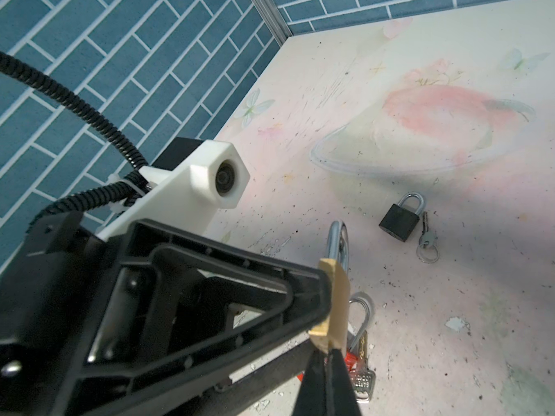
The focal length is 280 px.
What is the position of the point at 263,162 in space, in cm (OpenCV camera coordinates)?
(-1.9, -7.2, 48.6)

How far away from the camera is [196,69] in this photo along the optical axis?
0.655 meters

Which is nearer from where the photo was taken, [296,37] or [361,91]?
[361,91]

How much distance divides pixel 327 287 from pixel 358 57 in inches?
19.04

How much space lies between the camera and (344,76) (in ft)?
1.542

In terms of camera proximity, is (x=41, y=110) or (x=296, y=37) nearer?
(x=41, y=110)

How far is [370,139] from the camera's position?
1.182 ft

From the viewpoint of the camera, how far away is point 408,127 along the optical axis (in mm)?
331

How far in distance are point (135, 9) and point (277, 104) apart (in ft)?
1.000

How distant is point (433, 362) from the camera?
20.5 cm

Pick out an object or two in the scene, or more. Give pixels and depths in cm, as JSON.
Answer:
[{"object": "brass padlock", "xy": [337, 298], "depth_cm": 10.3}, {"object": "black padlock", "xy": [402, 222], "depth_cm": 26.6}]

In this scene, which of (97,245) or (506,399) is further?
(506,399)

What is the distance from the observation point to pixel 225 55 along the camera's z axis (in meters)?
0.682

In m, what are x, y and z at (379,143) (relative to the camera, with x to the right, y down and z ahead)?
(0.137, -0.080, 0.348)

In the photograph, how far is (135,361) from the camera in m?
0.096

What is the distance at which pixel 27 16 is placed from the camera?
19.51 inches

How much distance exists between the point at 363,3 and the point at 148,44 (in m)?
0.431

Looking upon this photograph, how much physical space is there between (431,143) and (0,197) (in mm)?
673
